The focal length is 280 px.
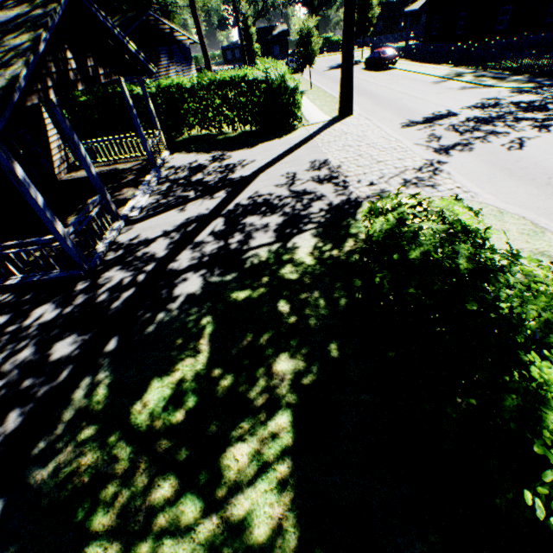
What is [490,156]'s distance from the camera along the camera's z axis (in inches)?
385

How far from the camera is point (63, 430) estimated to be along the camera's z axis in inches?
166

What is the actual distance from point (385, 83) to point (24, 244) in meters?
27.3

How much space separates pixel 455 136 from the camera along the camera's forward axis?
11.8 m

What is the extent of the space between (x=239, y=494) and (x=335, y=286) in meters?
3.89

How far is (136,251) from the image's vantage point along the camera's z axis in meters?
7.85

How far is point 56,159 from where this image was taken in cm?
1347

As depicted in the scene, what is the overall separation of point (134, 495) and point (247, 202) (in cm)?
794

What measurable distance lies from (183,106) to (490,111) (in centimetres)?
1602

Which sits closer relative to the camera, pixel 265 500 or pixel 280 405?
pixel 265 500

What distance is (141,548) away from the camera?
10.2ft

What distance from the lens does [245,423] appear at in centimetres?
399

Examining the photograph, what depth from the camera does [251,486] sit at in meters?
3.43

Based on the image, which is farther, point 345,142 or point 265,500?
point 345,142

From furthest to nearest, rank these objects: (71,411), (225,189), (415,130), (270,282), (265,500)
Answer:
(415,130) > (225,189) > (270,282) > (71,411) > (265,500)

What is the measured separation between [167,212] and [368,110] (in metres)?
14.4

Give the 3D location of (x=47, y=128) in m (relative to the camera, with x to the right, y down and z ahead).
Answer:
(-10.92, -7.08, 13.21)

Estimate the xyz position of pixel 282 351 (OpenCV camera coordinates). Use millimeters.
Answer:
(98, 1305, 4828)

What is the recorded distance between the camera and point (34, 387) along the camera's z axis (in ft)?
16.0

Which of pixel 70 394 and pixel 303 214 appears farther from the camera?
pixel 303 214

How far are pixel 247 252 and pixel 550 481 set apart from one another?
6317 mm

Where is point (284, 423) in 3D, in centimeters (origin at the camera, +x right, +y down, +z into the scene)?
(12, 209, 393)

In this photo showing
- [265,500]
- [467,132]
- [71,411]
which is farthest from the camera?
[467,132]
